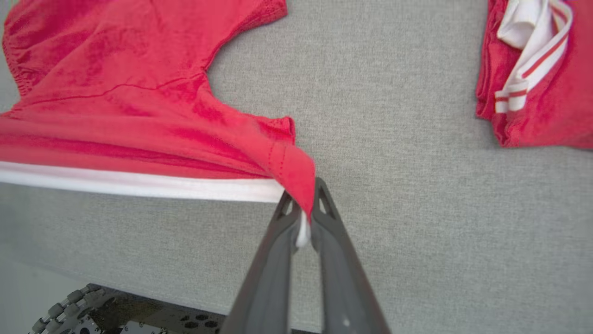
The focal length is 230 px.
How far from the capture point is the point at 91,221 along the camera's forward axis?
0.212 meters

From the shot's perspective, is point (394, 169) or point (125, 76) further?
point (125, 76)

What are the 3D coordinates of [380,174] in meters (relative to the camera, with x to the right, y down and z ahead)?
(0.066, 0.006, 0.178)

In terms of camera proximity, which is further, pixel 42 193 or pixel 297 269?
pixel 42 193

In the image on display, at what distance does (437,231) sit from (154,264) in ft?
0.775

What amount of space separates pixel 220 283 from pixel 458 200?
0.660 ft

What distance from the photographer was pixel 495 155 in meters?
0.170

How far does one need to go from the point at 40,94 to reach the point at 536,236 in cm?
44.6

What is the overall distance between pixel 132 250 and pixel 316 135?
0.195 m

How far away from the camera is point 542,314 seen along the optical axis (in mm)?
153

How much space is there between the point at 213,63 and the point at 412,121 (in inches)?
7.10

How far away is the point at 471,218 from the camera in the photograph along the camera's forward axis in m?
0.167

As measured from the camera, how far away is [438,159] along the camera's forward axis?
0.175m

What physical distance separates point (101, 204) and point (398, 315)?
274mm

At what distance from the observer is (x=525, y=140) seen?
15.1cm

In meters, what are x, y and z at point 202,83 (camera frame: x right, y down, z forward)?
(-0.081, -0.073, 0.199)

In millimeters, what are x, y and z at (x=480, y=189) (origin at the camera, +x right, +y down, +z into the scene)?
(139, 17, 169)

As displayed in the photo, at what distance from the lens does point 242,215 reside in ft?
0.623

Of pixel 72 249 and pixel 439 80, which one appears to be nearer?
pixel 439 80

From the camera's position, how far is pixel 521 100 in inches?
5.56

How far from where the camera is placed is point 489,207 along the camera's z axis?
0.546ft
